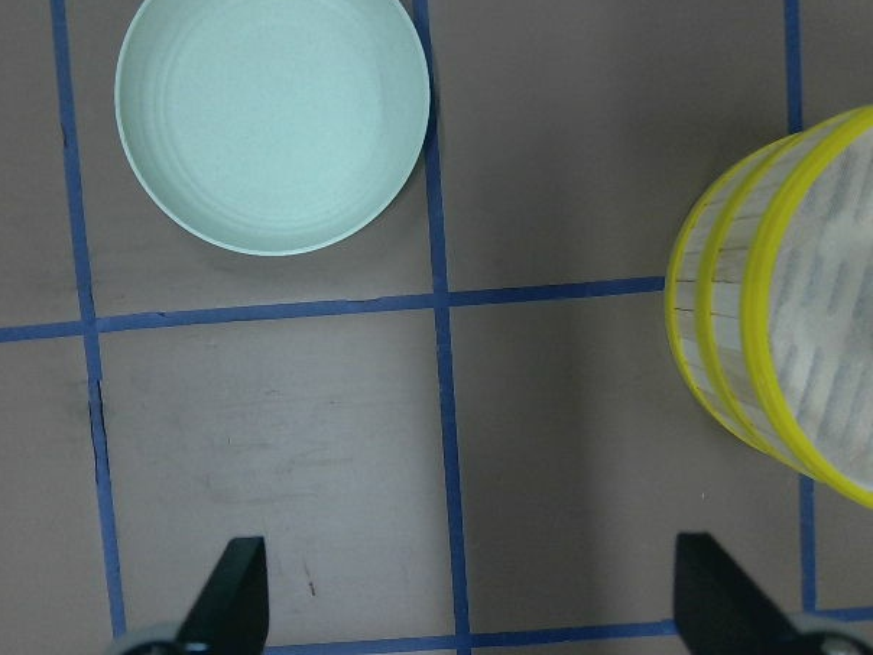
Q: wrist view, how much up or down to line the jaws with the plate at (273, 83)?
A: Up: 177 mm.
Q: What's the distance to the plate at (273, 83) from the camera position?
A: 445 mm.
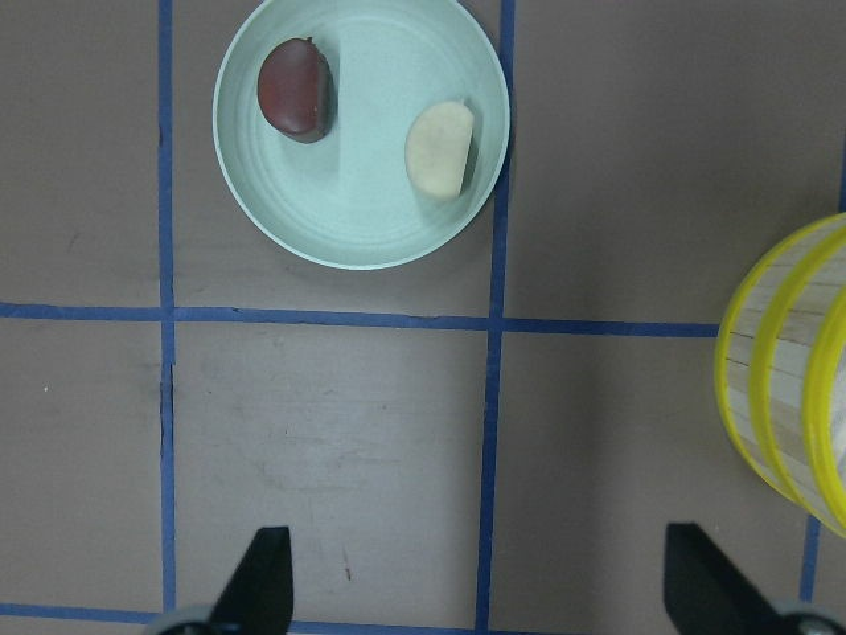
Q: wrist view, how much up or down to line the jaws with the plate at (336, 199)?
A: Up: 113 mm.
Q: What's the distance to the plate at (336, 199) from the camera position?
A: 435 mm.
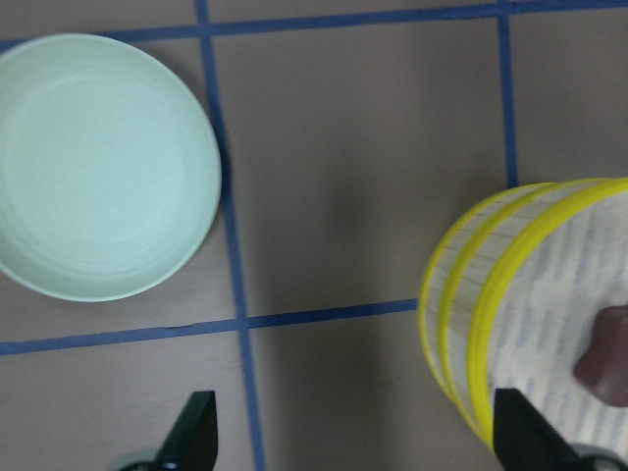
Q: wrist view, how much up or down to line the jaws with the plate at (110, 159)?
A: Up: 98 mm.
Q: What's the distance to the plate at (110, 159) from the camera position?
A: 366 mm.
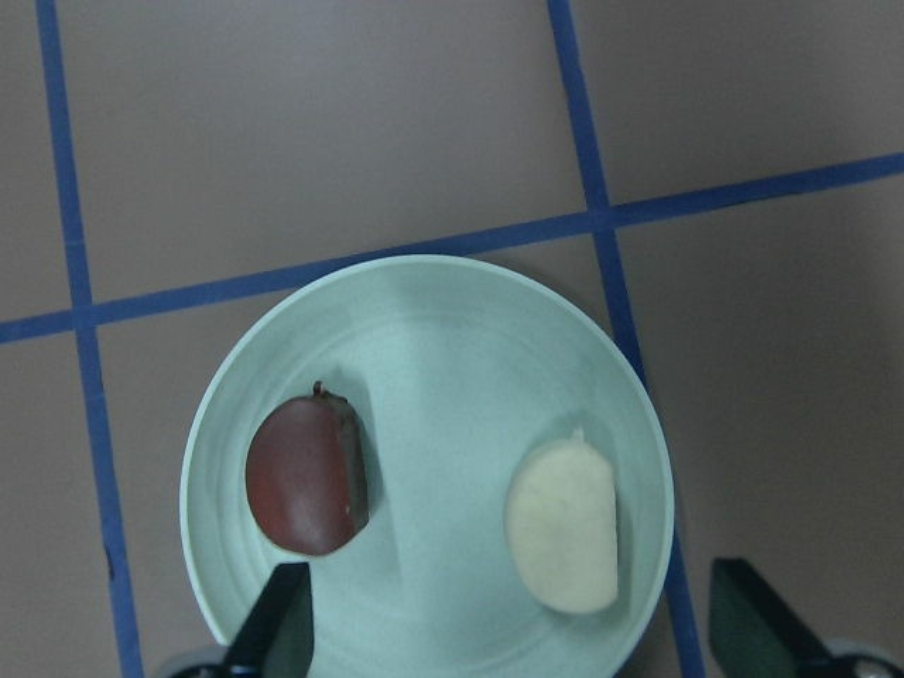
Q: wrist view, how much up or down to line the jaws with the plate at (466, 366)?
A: Up: 33 mm.
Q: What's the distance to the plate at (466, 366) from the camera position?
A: 286 mm.
